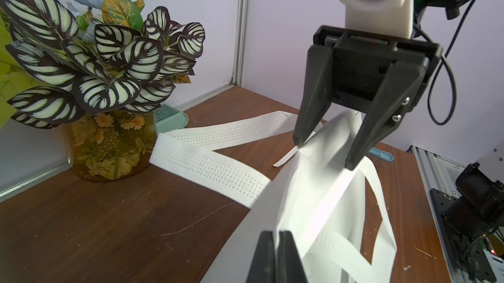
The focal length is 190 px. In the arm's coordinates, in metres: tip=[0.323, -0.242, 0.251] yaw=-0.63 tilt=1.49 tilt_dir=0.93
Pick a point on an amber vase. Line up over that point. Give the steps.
Amber vase: at (111, 138)
Going straight down, the gripper lands at: (277, 235)
Error right in the picture ≈ -0.261 m
Error up in the picture ≈ 0.213 m
Picture right, in the arm's axes = (cos(yaw), sin(yaw)) = (cos(-0.63), sin(-0.63)) = (0.808, -0.589)
Picture up, in the arm's axes = (-sin(yaw), cos(yaw)) = (0.589, 0.808)
Move = error right × picture right + error up × picture up = -0.261 × (0.808, -0.589) + 0.213 × (0.589, 0.808) = (-0.085, 0.326) m
New position = tip + move = (0.323, -0.242) + (-0.085, 0.326) = (0.238, 0.084) m
Length of the move = √((-0.085)² + 0.326²) = 0.337 m
Lined up already (within 0.02 m)? 0.337 ≥ 0.02, so no
